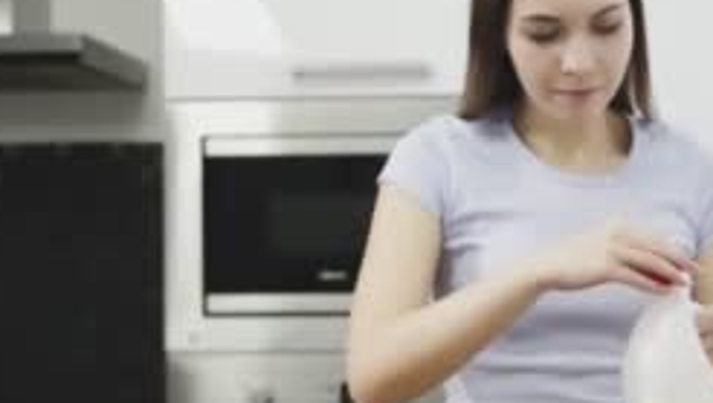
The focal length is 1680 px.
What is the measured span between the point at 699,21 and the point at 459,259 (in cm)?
161

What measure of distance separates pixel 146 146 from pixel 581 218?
1686mm

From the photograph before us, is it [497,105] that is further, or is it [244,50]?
[244,50]

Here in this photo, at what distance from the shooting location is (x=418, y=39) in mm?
2878

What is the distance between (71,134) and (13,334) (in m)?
0.40

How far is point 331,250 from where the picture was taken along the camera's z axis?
295cm

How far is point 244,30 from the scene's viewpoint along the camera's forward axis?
9.52ft

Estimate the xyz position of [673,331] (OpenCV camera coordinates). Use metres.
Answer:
(0.26, 0.11, 1.35)

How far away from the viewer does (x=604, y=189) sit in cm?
171

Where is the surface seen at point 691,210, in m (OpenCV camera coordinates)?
(0.35, 0.01, 1.75)

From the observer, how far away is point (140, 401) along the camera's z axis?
3275 mm

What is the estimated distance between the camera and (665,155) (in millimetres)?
1761

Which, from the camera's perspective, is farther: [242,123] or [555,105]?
[242,123]

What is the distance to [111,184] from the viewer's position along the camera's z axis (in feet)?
10.7

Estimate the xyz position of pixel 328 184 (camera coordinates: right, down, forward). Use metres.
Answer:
(-0.05, -0.03, 2.94)

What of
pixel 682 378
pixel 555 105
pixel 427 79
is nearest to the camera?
pixel 682 378

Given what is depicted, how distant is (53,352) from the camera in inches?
130

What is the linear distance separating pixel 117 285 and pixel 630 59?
1.70 m

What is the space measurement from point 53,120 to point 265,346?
666 millimetres

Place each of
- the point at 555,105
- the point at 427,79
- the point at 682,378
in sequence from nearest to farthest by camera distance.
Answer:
1. the point at 682,378
2. the point at 555,105
3. the point at 427,79

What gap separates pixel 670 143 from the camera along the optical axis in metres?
1.78

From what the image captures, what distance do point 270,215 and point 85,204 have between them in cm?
48
